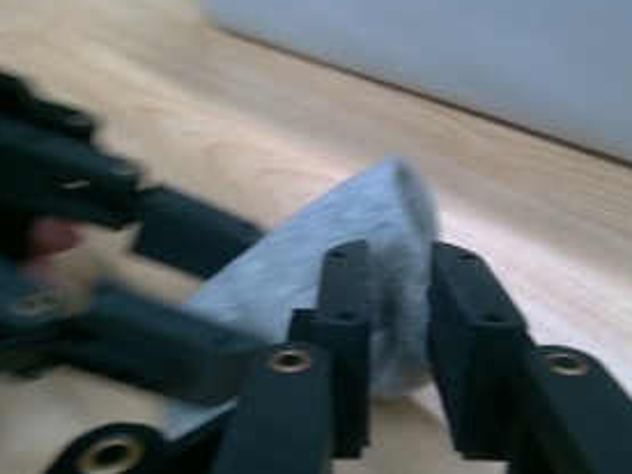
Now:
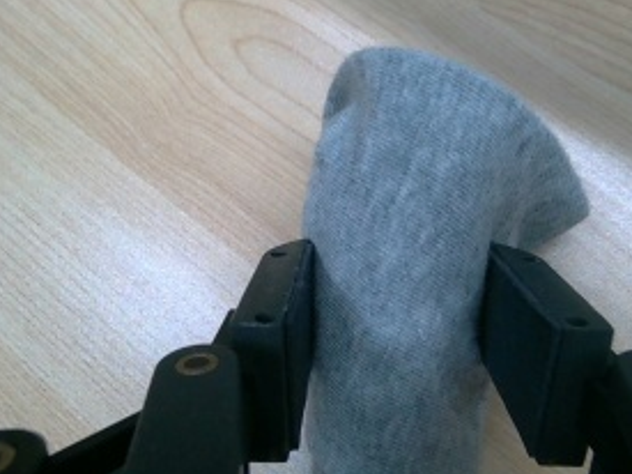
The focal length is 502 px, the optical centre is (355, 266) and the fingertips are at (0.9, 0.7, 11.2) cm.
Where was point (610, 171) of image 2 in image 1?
[598, 277]
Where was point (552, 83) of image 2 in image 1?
[543, 221]
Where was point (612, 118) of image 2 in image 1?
[592, 242]
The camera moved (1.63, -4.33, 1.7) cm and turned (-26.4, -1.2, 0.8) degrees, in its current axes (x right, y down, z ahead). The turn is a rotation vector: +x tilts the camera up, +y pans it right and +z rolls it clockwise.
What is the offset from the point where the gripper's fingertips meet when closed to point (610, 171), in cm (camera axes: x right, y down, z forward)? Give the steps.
In image 1: (598, 277)
Lens distortion: small
Without the rotation = (598, 277) rotated by (26.4, 1.2, -0.8) degrees = (637, 25)
Parallax in y = 25 - 171 = -146 px
Pixels from centre = 25 - 266 = -241 px
Depth = (focal length * move down - pixels from centre * move ahead) / parallax = (502 * (-4.33) - (-241) * 1.7) / (-146) = (-2173.66 - (-409.7)) / (-146) = -1763.96 / (-146) = 12.1 cm
Right of the camera = (x - centre x) * depth / focal length = (610 - 355) * 12.1 / 502 = 6.1 cm
Down from the camera = (y - centre y) * depth / focal length = (171 - 266) * 12.1 / 502 = -2.3 cm
Offset = (right, down, depth) - fingertips = (6.1, -2.3, 12.1) - (0.9, 0.7, 11.2) = (5.2, -3.0, 0.9) cm
Would the fingertips close on that exact spot? no
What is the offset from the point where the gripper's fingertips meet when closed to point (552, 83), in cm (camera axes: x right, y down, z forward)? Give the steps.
In image 1: (543, 221)
Lens distortion: small
Without the rotation = (543, 221) rotated by (26.4, 1.2, -0.8) degrees = (586, -47)
Parallax in y = -47 - 83 = -130 px
Pixels from centre = -47 - 266 = -313 px
Depth = (focal length * move down - pixels from centre * move ahead) / parallax = (502 * (-4.33) - (-313) * 1.7) / (-130) = (-2173.66 - (-532.1)) / (-130) = -1641.56 / (-130) = 12.6 cm
Right of the camera = (x - centre x) * depth / focal length = (552 - 355) * 12.6 / 502 = 4.9 cm
Down from the camera = (y - centre y) * depth / focal length = (83 - 266) * 12.6 / 502 = -4.6 cm
Offset = (right, down, depth) - fingertips = (4.9, -4.6, 12.6) - (0.9, 0.7, 11.2) = (4.0, -5.3, 1.4) cm
Would the fingertips close on that exact spot? no
